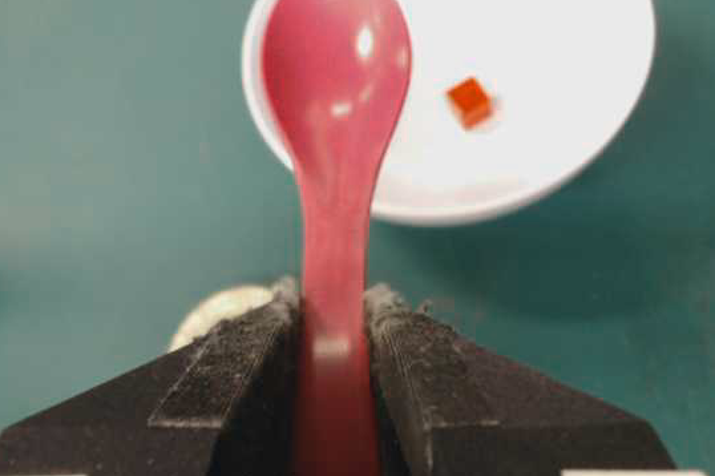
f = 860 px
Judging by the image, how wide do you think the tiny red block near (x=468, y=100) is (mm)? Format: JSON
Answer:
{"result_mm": 17}
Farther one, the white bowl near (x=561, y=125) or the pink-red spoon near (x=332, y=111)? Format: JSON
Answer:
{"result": "white bowl"}
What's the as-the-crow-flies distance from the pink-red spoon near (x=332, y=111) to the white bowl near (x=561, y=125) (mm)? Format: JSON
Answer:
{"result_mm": 212}
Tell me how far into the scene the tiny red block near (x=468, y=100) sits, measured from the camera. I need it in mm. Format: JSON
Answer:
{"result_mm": 372}
